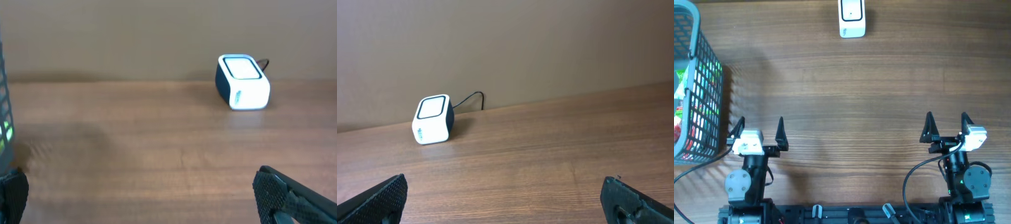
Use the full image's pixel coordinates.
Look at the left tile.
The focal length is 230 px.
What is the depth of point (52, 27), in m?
0.57
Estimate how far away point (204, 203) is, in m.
0.29
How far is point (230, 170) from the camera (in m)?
0.34
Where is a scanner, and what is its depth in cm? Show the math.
Location: (242, 81)
Edge pixels: (215, 82), (269, 82)
Size in the image = 269 − 215 = 54 px
True size ≈ 11.7 cm
Depth = focal length × true size / size in the image = 230 × 11.7 / 54 = 49.8 cm
